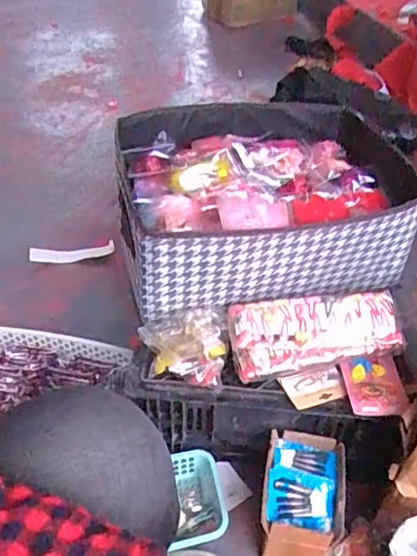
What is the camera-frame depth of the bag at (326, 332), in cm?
74.4
